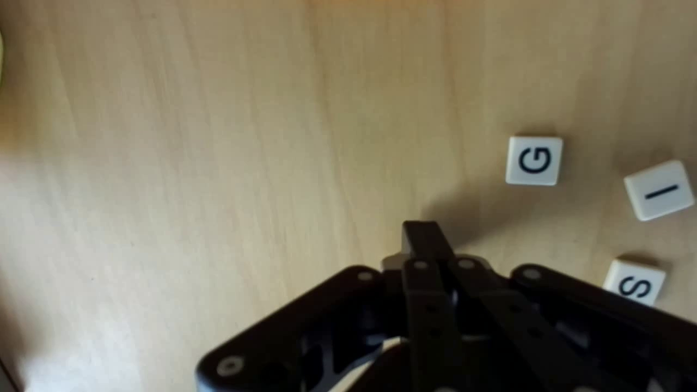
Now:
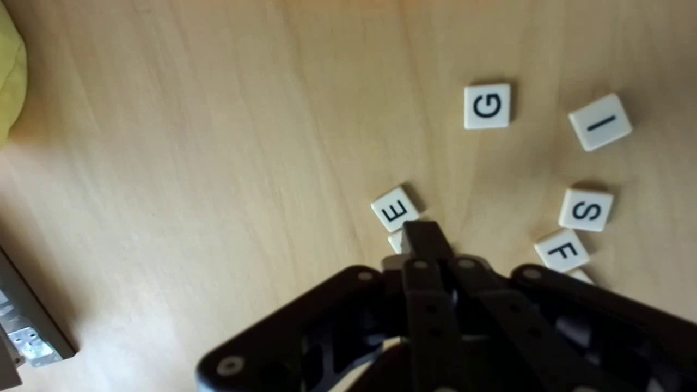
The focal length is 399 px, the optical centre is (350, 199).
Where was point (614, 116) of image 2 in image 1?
[676, 186]
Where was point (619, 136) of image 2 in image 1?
[679, 208]
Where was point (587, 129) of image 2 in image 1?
[644, 197]
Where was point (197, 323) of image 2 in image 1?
[169, 371]
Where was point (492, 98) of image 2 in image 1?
[541, 152]
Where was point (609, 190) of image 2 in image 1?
[661, 266]
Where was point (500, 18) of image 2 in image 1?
[558, 65]
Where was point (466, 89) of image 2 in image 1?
[512, 139]
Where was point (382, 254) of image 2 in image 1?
hidden
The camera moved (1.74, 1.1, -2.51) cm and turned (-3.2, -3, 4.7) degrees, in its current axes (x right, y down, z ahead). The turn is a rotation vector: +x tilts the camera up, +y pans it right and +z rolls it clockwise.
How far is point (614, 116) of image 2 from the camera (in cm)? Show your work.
Match in image 1: (676, 186)
Lens distortion: small
Corrected for the turn = (676, 186) rotated by (3.2, 3, -4.7) degrees = (711, 134)
Shift in x = 711 - 614 = 97 px
Pixels from centre = 711 - 350 = 361 px
Depth = (focal length × move right - pixels from centre × move ahead) / shift = (399 × 1.74 - 361 × (-2.51)) / 97 = (694.26 - (-906.11)) / 97 = 1600.37 / 97 = 16.5 cm
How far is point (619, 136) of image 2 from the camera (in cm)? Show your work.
Match in image 1: (679, 208)
Lens distortion: small
Corrected for the turn = (679, 208) rotated by (3.2, 3, -4.7) degrees = (715, 156)
Shift in x = 715 - 619 = 96 px
Pixels from centre = 715 - 350 = 365 px
Depth = (focal length × move right - pixels from centre × move ahead) / shift = (399 × 1.74 - 365 × (-2.51)) / 96 = (694.26 - (-916.15)) / 96 = 1610.41 / 96 = 16.8 cm
